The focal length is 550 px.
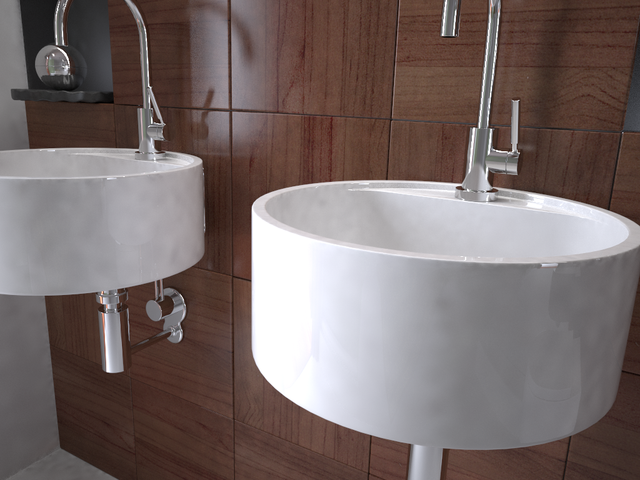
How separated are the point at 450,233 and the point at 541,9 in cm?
31

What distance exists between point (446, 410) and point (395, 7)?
1.96 feet

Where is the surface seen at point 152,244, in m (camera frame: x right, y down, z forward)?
(-0.25, 0.01, 0.84)

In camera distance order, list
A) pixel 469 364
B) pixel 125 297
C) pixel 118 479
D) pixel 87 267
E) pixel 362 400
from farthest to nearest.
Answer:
pixel 118 479 > pixel 125 297 > pixel 87 267 > pixel 362 400 > pixel 469 364

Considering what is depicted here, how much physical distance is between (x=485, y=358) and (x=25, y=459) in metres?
1.46

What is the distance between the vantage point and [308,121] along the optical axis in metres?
0.93

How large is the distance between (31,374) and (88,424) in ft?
0.65

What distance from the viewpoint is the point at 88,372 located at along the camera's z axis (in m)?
1.41

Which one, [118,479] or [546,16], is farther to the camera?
[118,479]

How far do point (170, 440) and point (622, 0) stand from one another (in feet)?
3.98

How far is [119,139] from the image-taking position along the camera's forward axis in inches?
46.3

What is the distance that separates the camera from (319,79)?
90 centimetres

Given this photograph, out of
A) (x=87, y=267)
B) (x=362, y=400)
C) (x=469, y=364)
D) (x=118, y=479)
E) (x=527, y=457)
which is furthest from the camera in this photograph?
(x=118, y=479)

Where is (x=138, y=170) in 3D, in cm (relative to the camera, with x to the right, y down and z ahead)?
(-34, -13, 105)

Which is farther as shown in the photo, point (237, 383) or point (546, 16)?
point (237, 383)

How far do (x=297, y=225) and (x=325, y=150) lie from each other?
229 millimetres

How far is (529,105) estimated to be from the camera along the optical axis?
75 cm

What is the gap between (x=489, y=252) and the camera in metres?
0.73

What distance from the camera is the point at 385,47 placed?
834 millimetres

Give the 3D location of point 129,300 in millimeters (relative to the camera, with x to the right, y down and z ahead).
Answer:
(-436, 139, 1265)

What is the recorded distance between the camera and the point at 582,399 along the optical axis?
49 centimetres

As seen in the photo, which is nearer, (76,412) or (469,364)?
(469,364)

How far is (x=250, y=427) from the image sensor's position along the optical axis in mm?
1149
